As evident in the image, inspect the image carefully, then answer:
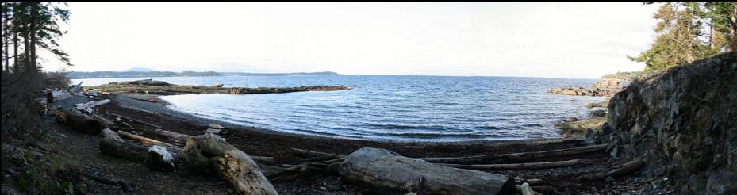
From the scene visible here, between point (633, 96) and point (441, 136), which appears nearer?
point (633, 96)

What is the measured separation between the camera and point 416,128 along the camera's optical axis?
24.8 metres

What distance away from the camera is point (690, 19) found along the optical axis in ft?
91.9

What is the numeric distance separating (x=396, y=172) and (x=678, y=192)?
19.6 feet

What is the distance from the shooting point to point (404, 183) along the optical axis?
809 cm

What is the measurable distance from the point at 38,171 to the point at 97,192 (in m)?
0.92

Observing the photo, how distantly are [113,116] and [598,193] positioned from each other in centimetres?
1905

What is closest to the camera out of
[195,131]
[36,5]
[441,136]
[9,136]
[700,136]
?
[9,136]

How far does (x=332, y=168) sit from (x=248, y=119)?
20738 mm

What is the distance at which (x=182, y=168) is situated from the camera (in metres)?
8.82

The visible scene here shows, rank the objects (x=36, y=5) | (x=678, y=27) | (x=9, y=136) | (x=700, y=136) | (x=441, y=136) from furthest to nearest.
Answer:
(x=678, y=27)
(x=441, y=136)
(x=36, y=5)
(x=700, y=136)
(x=9, y=136)

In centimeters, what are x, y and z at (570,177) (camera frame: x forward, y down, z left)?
(988, 216, -546)

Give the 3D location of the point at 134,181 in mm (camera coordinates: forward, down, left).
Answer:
(7645, 1774, 4913)

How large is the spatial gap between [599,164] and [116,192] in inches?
497

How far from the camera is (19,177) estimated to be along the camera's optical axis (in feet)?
18.5

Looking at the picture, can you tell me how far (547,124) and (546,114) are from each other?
7.17m

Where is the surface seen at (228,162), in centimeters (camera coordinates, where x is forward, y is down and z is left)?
(810, 146, 312)

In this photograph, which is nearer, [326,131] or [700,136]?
[700,136]

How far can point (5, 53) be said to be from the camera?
8930 millimetres

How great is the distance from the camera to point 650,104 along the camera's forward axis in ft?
38.2

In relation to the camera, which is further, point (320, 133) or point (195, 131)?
point (320, 133)

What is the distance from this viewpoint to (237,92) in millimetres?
62031

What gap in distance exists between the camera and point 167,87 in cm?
6725
